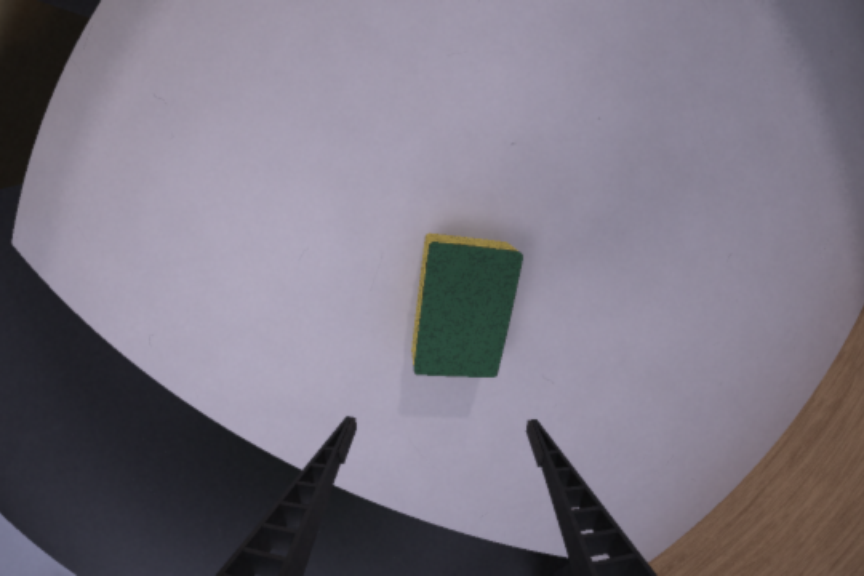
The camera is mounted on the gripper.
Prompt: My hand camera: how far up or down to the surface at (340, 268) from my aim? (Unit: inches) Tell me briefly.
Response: Jog 1.9 in up.

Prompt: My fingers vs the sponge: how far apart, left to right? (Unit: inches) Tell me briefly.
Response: About 0.5 in to the right, I think.

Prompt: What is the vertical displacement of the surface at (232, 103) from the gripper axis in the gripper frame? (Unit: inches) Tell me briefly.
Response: Target offset 6.5 in up.

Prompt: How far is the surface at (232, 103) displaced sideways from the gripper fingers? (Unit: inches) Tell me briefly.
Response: Around 5.5 in to the left.

